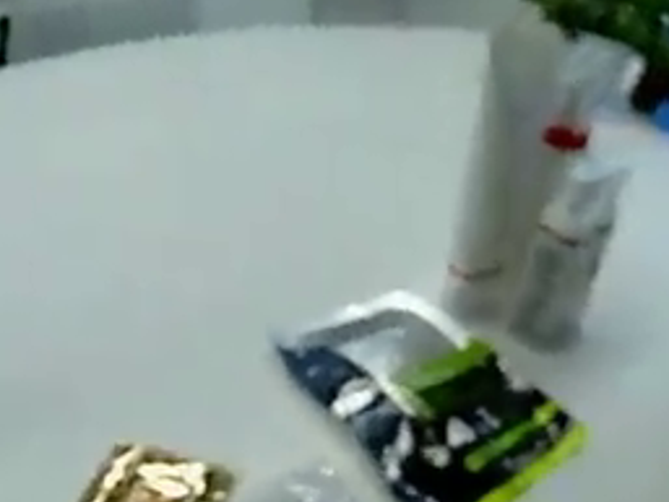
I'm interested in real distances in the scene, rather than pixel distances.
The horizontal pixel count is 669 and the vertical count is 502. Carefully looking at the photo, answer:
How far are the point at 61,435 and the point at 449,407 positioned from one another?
20.7cm

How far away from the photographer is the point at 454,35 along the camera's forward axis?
1.396m

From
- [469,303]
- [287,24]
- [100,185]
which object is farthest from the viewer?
[287,24]

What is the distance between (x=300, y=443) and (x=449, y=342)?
0.118m

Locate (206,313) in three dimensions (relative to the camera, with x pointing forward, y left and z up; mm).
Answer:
(339, 80, -38)

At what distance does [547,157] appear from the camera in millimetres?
320

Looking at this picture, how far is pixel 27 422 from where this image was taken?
9.86 inches

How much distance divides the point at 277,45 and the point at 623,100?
72.9 centimetres

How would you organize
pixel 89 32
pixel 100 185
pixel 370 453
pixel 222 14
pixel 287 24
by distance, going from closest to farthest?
pixel 370 453 < pixel 100 185 < pixel 89 32 < pixel 222 14 < pixel 287 24

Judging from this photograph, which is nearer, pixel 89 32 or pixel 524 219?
pixel 524 219

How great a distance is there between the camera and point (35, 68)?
87.2 centimetres

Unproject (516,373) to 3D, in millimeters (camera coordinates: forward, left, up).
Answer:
(311, -109, -72)

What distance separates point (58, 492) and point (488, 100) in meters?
0.294

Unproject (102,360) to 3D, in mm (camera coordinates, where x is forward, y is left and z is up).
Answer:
(296, 135, -61)

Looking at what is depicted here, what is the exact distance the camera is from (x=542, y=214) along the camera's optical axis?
0.305m

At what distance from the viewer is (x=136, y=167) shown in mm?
517

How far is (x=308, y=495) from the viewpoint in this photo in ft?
0.772

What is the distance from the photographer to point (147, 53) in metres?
0.947

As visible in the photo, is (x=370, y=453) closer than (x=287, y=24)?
Yes

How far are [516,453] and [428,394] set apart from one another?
5.9 cm

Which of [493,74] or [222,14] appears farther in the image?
[222,14]

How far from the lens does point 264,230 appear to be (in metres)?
0.430

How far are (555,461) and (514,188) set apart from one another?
0.519ft
